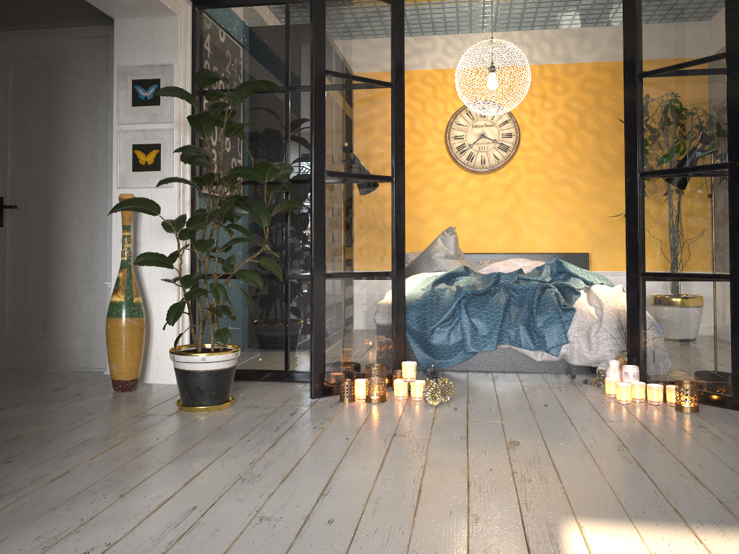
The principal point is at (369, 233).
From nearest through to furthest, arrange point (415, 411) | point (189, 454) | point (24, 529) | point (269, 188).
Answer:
point (24, 529)
point (189, 454)
point (415, 411)
point (269, 188)

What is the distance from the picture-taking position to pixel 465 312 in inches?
161

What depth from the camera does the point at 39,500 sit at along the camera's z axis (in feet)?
6.66

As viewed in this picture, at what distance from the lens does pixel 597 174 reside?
618 cm

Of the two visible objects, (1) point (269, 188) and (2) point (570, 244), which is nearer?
(1) point (269, 188)

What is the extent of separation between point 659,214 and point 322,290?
1866mm

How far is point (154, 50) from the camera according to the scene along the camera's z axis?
3.89 meters

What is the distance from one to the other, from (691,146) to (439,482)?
2.25m

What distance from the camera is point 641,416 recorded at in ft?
10.0

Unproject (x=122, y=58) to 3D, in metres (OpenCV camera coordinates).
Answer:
(-1.52, -1.08, 3.92)

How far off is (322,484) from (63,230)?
120 inches

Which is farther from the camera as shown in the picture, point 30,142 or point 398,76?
point 30,142

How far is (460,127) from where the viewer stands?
20.8 feet

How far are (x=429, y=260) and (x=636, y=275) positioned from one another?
2137 mm

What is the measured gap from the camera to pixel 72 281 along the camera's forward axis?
4.34m

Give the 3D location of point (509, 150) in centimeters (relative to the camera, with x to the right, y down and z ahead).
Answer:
(138, -82, 627)

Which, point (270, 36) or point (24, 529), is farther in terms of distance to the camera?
point (270, 36)

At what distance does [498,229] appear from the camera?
6311 mm

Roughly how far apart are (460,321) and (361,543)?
2452mm

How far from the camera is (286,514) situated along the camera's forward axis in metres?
1.92

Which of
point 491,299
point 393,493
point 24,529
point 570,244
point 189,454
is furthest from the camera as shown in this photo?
point 570,244

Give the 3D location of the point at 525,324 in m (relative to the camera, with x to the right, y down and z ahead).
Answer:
(0.99, 0.58, 4.06)

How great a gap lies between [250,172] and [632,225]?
2137 mm
